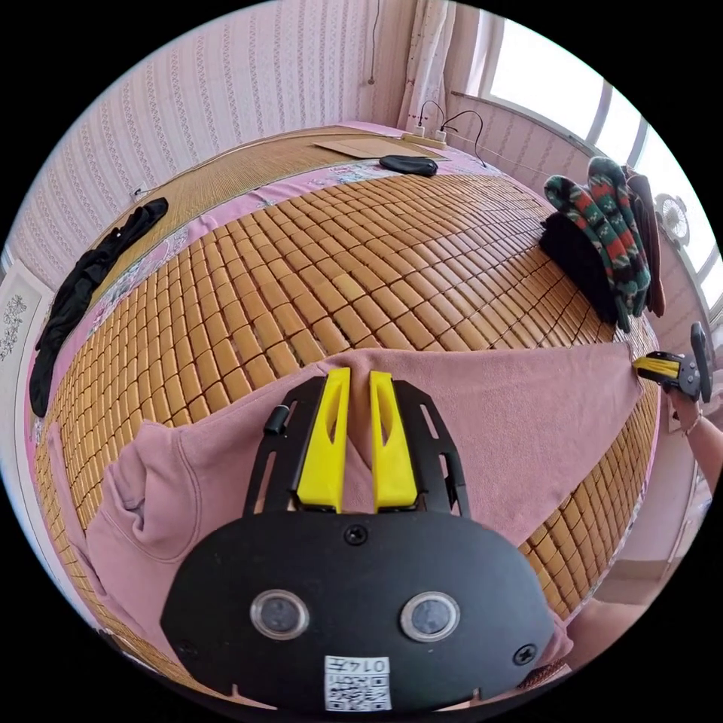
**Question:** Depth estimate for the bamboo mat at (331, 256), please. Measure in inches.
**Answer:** 11.1

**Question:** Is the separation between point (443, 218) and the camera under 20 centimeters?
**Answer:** Nope.

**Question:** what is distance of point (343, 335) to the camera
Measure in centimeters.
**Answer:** 23.3

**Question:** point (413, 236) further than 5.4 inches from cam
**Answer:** Yep.

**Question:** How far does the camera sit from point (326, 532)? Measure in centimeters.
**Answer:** 4.7

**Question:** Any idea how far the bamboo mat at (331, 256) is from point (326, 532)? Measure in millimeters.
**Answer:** 318

